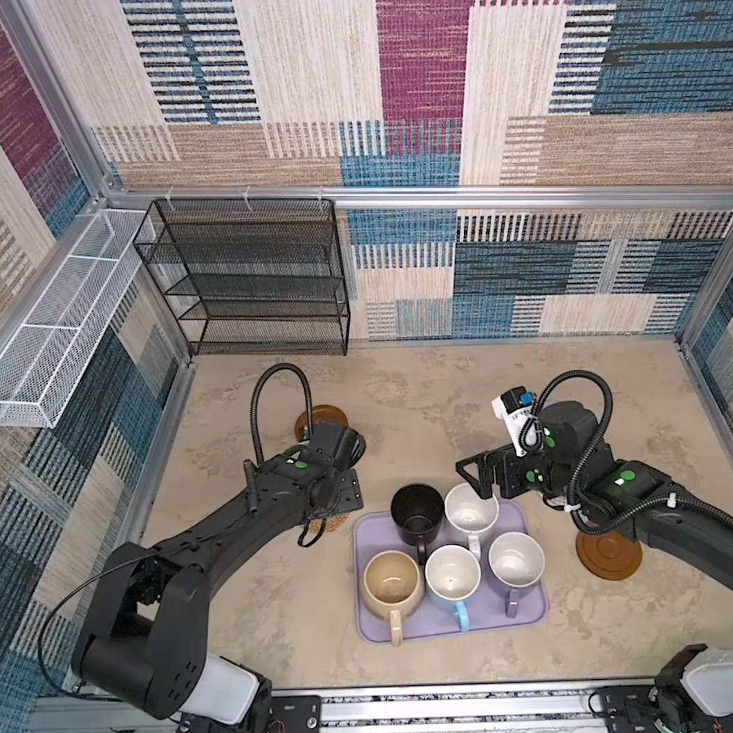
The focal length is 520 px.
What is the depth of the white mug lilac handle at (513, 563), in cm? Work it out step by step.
Opposite edges: (496, 592), (530, 534)
Physical size ~ 10.6 cm
Size in pixels = sqrt((530 - 496)**2 + (592 - 534)**2) = 67 px
Depth = focal length * physical size / size in pixels = 520 * 10.6 / 67 = 82.3 cm
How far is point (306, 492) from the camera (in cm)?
62.5
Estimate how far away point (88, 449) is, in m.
0.903
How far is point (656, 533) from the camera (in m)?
0.559
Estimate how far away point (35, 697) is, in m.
0.775
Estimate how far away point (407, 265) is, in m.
1.111
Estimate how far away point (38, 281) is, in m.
0.779
